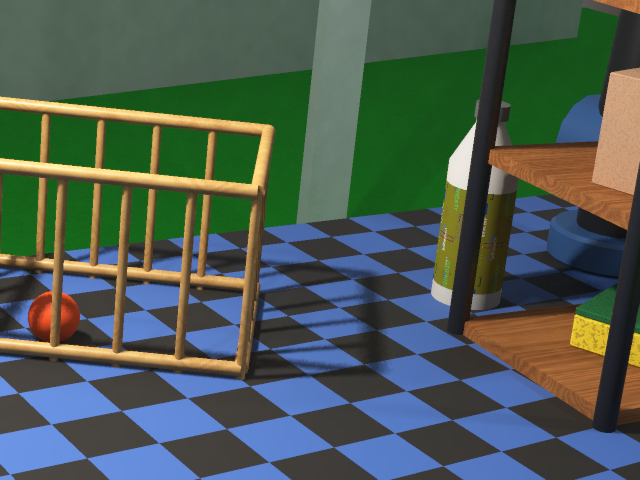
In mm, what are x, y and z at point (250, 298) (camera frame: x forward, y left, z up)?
(1067, 52, -43)

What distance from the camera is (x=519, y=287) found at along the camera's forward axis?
4.438ft

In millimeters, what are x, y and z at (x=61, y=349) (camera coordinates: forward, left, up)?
(1080, 194, -82)

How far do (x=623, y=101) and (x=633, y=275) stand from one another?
0.449 ft

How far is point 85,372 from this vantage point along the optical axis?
1071 mm

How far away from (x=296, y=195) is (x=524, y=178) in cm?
259.4

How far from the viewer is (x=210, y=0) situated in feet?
15.659

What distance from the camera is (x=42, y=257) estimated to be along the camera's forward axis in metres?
1.253

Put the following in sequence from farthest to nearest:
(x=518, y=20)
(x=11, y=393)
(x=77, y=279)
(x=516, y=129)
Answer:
(x=518, y=20), (x=516, y=129), (x=77, y=279), (x=11, y=393)

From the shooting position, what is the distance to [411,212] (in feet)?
5.071

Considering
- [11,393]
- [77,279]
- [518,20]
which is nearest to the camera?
[11,393]

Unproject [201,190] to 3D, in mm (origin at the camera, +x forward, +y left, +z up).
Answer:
(1039, 86, 36)

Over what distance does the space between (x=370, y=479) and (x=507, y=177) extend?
1.259 feet

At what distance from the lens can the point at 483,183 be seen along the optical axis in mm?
1180

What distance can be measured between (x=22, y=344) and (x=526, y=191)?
3020 mm

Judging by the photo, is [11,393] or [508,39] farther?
[508,39]

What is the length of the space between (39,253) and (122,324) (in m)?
0.206

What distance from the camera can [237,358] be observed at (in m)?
1.084

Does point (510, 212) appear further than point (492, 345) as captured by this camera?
Yes

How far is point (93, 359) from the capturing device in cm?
108.2

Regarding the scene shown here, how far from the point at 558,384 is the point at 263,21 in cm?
398.7

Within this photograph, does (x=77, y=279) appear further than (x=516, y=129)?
No

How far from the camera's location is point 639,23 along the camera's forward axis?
1.364 metres
